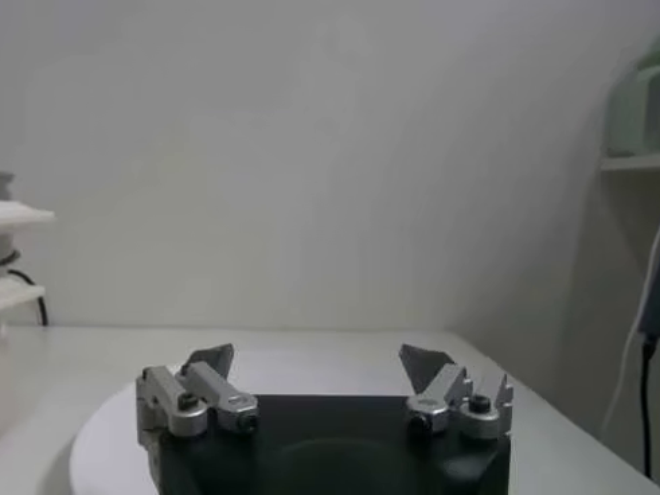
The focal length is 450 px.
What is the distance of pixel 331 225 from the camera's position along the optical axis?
0.667 metres

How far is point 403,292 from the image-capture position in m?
0.696

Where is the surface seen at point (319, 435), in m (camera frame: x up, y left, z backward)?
(-0.059, 0.004, -0.139)

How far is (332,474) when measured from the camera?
0.119 meters

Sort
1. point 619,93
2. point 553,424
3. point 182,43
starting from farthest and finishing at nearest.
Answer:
point 619,93, point 182,43, point 553,424

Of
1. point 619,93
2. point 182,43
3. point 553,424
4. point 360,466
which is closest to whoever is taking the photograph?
point 360,466

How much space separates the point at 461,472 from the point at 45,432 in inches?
14.99

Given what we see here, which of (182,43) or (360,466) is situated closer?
(360,466)

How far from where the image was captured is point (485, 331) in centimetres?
72.1

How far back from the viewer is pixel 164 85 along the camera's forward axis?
0.611m

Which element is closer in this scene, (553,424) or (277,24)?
(553,424)

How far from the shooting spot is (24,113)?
594 mm

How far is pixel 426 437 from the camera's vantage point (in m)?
0.141

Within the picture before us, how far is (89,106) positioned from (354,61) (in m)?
0.379

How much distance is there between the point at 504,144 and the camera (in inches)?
26.95

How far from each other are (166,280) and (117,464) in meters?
0.380

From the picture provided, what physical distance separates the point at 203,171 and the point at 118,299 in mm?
229

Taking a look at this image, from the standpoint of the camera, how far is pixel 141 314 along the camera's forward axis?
64.9cm

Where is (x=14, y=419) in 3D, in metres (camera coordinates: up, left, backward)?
(-0.153, 0.283, -0.375)

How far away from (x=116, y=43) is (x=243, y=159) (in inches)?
9.20

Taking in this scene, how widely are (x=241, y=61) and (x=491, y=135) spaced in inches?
14.96

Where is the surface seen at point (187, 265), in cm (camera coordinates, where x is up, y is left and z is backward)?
(-2.7, 21.2, -64.8)

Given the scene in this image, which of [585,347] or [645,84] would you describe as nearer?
[645,84]
